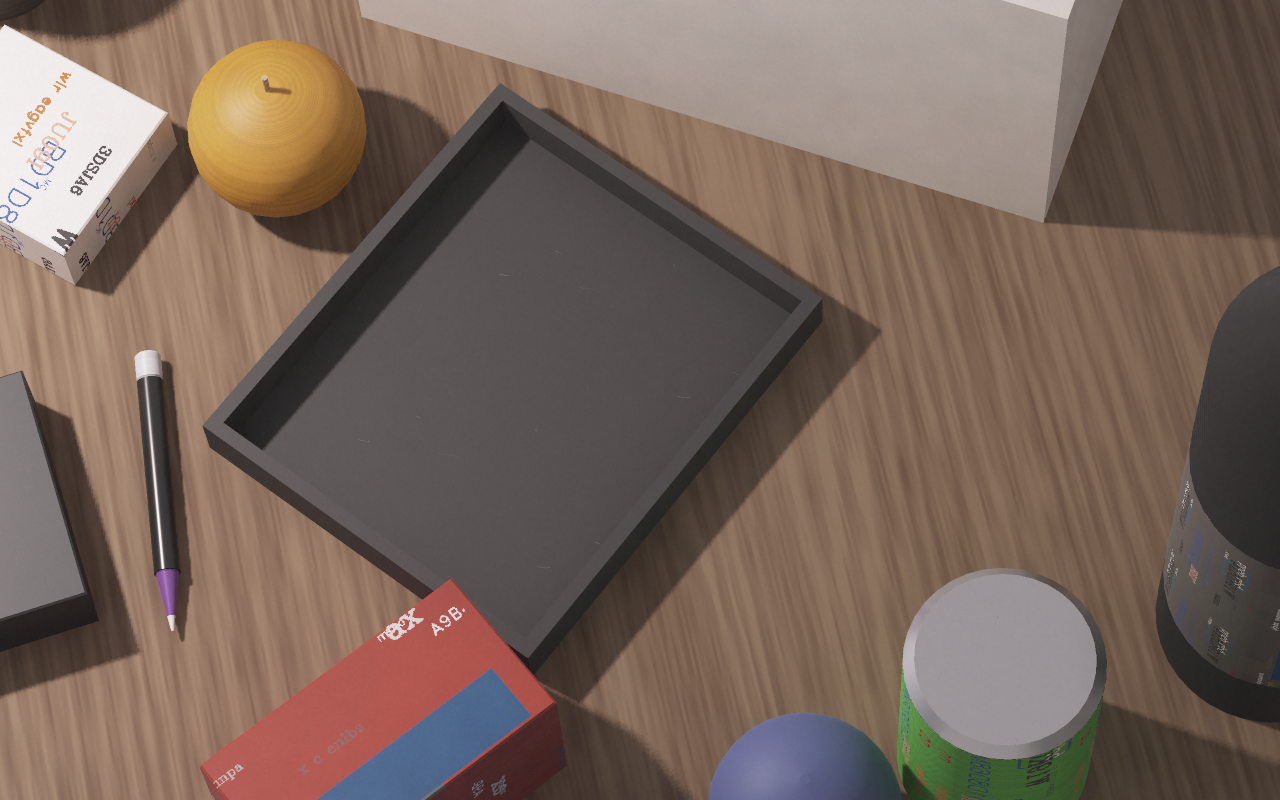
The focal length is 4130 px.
The z-distance from the camera to the box at 69,155 is 1.68m.
The straight-line distance between the can at 1000,691 and the tray at 515,374 is 0.28m.
Looking through the camera, the can at 1000,691 is about 1.49m away.
Seen from the camera, the tray at 515,374 lies at a depth of 1.67m.
The camera is separated from the pen at 158,478 by 1.64m.
Point 935,89 sits 1.62m from the camera.
Relative to the camera, point 113,97 sits at a depth of 1.69m.
The range from the camera to point 25,397 is 1.64m.
